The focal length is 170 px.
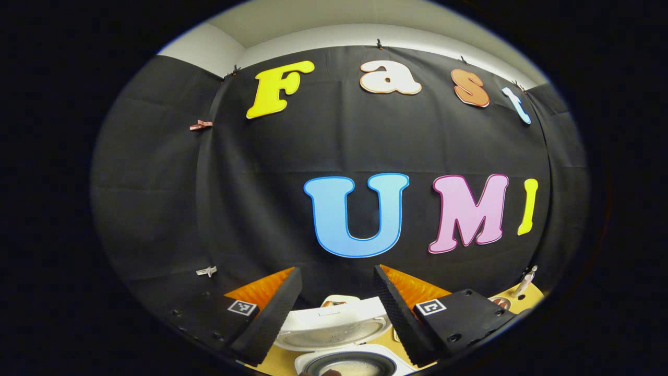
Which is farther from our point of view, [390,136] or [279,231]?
[279,231]

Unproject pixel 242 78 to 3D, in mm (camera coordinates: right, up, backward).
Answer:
(-510, 715, -603)

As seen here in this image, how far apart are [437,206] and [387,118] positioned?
0.370 metres

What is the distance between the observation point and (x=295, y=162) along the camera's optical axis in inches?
21.80

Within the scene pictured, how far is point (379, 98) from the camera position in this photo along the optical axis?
0.492 metres

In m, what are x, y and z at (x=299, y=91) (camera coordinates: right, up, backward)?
(-0.143, 0.463, -0.550)

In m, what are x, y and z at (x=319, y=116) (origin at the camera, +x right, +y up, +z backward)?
(-0.053, 0.305, -0.535)

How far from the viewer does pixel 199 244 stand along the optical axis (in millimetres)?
511

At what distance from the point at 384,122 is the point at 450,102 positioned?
0.982 feet

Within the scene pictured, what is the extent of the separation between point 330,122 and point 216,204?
0.590 metres

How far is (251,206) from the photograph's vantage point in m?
0.565

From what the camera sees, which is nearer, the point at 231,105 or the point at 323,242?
the point at 323,242

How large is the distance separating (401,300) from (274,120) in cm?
67.7

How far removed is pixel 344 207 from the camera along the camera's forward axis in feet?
1.729

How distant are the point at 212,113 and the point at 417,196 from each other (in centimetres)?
100.7

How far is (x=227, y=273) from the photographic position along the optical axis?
54.4 centimetres

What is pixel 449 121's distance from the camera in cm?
43.9

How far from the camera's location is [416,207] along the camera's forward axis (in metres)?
0.482

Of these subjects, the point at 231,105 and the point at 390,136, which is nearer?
the point at 390,136

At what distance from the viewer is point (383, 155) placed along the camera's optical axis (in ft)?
1.645

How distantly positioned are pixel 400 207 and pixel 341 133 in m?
0.332
